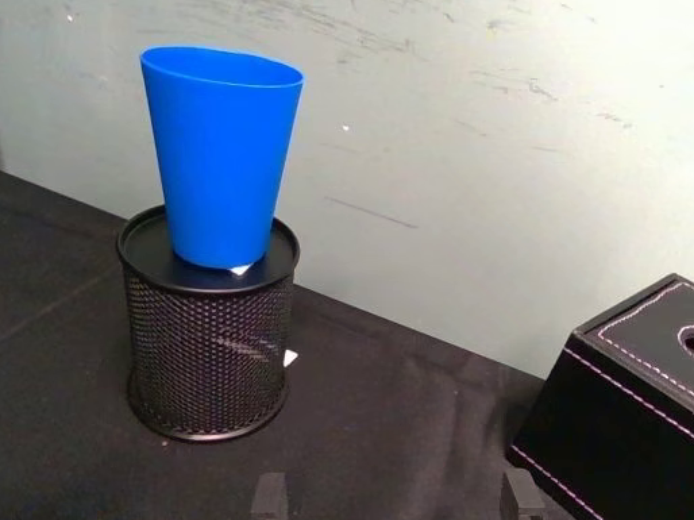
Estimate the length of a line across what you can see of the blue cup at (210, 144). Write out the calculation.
True size ≈ 9.3 cm
Edges: (193, 262), (224, 52)
Apparent size = √((224 - 193)² + (262 - 52)²) = 212 px
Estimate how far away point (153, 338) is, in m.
0.240
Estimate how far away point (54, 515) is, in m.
0.230
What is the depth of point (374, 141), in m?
0.597
